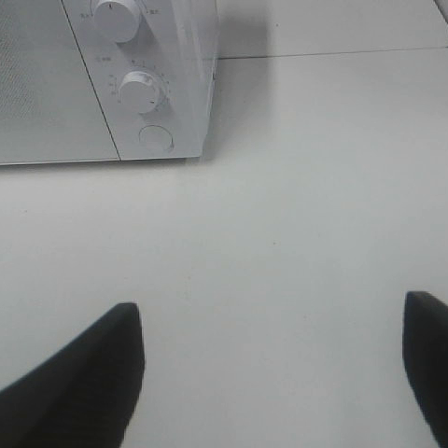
If you guide a person sharing the camera's view toward the round button at pixel (x=118, y=18) by clock directions, with 12 straight ahead, is it closer to 3 o'clock or 9 o'clock?
9 o'clock

Where, left or right, would the round button at pixel (x=118, y=18) be in a top-bottom flipped copy of the picture?
left

